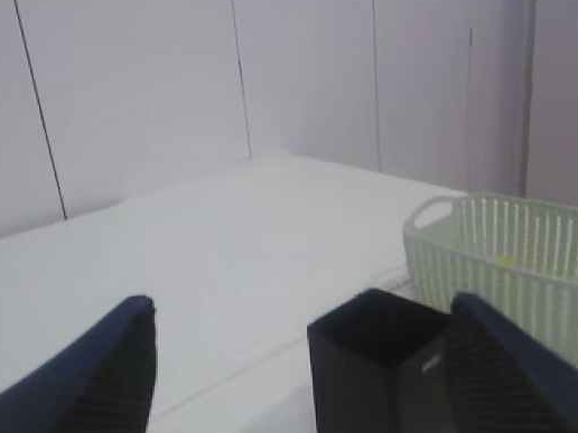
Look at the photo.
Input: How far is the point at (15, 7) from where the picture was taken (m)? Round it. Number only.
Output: 0.84
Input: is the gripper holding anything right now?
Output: no, it looks empty
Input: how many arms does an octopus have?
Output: an octopus has eight arms.
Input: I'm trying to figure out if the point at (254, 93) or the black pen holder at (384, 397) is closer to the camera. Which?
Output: black pen holder at (384, 397)
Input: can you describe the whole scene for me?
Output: a white tabletop sits in front of plain light grey panels. a black open-topped box stands toward the right, with a pale greenish-white basket behind it that has a small yellow bit showing inside. two dark, blurry gripper fingers poke in from the bottom corners.
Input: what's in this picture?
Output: a black open box and a pale slatted basket on a white surface, seen between two dark gripper fingers.
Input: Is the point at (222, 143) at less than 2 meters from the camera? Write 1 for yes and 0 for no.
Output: 1
